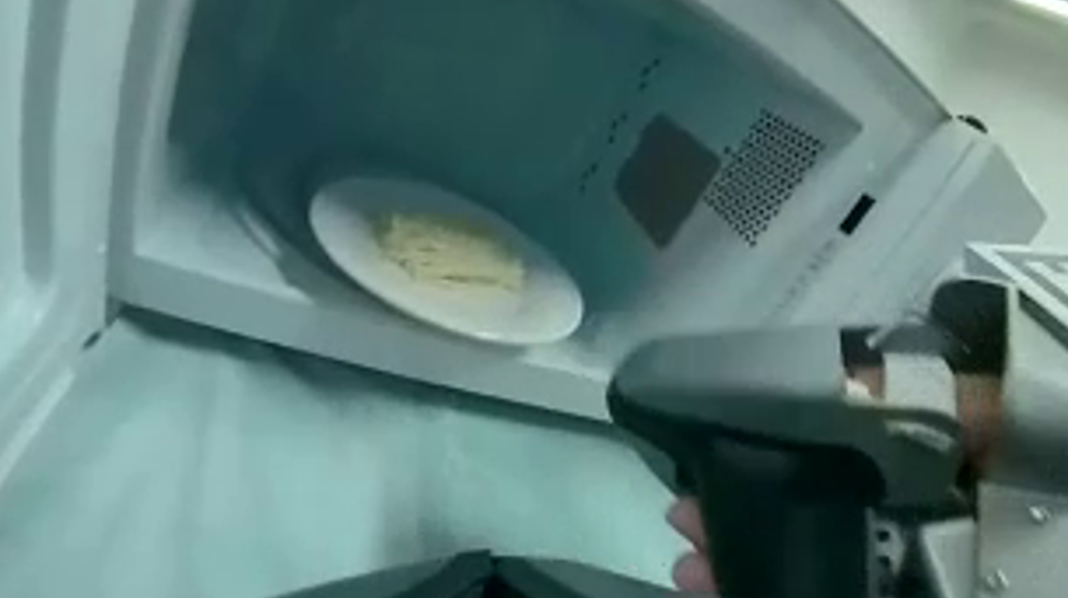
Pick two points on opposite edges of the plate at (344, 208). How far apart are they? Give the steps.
Actual span: about 15.7 cm
Edges: (315, 196), (575, 326)
Apparent span = sqrt((575 - 315)^2 + (326 - 196)^2) = 291 px
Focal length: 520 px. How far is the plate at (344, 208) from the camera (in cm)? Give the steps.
Distance = focal length * actual span / apparent span = 520 * 15.7 / 291 = 28.1 cm
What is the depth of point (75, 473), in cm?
14.9
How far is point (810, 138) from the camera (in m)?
0.23
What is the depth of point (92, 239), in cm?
16.0
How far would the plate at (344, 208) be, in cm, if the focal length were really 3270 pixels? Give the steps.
Distance = focal length * actual span / apparent span = 3270 * 15.7 / 291 = 176.4 cm
